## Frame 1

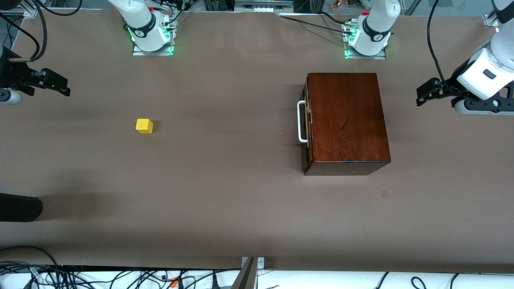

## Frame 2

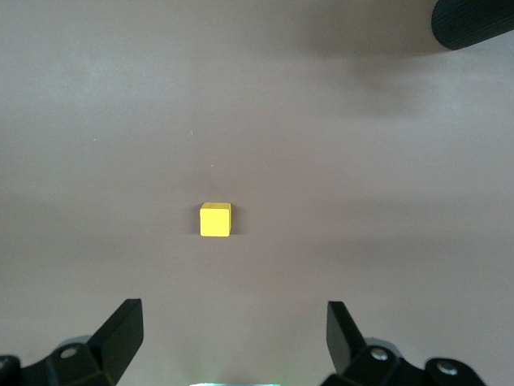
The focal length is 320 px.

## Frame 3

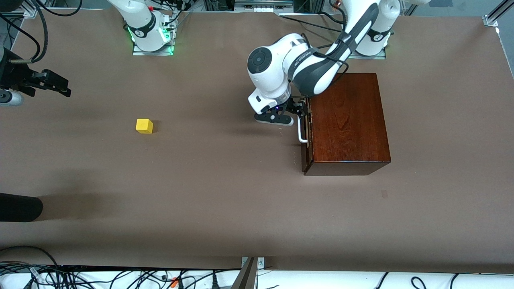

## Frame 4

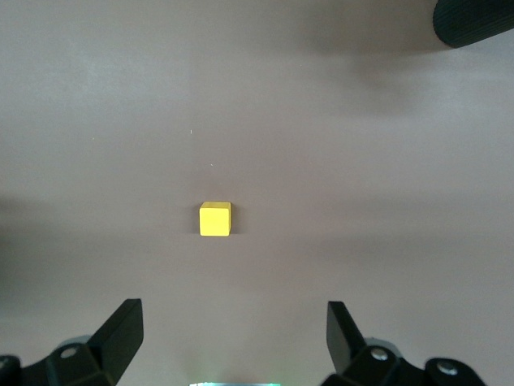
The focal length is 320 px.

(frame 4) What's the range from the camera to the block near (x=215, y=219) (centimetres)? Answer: 53.4
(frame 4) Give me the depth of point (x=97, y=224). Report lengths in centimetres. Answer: 58.7
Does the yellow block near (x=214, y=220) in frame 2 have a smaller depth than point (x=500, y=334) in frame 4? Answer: yes
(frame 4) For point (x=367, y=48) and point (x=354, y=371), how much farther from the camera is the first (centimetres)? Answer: 43.0
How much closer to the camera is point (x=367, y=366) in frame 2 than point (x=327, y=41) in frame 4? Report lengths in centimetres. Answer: 42.6
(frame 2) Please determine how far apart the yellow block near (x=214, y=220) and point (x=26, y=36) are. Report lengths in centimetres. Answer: 43.8
